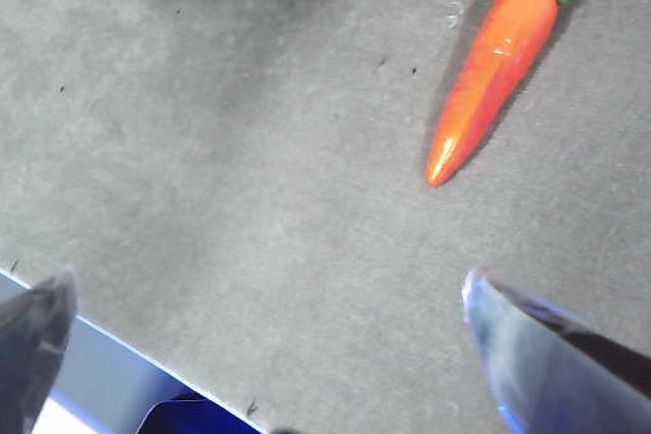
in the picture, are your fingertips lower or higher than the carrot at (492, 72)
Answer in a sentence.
The fingertips are lower in the picture.

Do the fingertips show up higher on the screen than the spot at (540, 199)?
No.

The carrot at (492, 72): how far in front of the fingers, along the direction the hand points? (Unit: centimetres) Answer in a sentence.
Only counting the approach direction, the carrot at (492, 72) is forward of the fingertip plane by 23.0 cm.

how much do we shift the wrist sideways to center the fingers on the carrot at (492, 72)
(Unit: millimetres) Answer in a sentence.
I need to move sideways to line up with the carrot at (492, 72), and the move is 132 mm right.

